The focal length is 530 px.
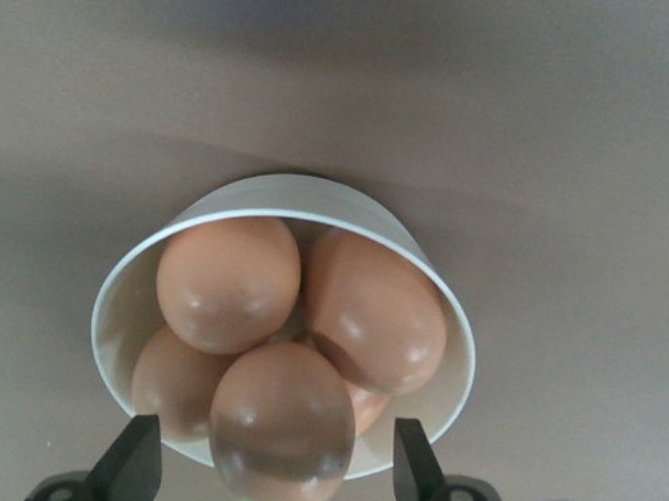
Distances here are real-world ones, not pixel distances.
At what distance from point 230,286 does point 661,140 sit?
0.139 m

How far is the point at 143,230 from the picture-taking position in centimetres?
19.1

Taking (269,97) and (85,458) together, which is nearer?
(269,97)

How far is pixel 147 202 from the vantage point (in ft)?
0.601

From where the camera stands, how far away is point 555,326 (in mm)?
211

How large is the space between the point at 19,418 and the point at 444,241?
0.741 ft

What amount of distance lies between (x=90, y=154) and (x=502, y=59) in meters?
0.134

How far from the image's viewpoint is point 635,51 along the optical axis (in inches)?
5.98

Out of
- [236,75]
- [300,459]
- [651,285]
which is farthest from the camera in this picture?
[651,285]

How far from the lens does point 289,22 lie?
0.149 meters

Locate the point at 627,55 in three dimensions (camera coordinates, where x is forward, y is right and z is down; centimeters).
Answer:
(15.3, 8.4, -5.6)

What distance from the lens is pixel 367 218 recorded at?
151 mm

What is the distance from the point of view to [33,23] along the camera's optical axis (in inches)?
5.92

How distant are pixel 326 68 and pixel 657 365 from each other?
0.182m

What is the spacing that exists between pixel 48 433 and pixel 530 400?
0.237 meters

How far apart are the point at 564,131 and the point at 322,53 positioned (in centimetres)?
7.9

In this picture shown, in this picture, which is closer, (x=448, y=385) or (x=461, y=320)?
(x=461, y=320)

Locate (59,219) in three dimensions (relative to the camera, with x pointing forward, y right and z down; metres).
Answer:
(0.189, -0.101, -0.011)

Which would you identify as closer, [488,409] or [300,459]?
[300,459]

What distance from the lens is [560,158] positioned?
6.74 inches

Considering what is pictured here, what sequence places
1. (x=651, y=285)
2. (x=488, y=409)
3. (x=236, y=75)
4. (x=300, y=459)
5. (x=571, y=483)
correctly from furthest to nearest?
(x=571, y=483), (x=488, y=409), (x=651, y=285), (x=236, y=75), (x=300, y=459)

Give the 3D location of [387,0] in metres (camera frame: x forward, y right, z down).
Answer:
(0.146, 0.015, -0.069)

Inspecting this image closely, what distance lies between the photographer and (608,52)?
15.2cm
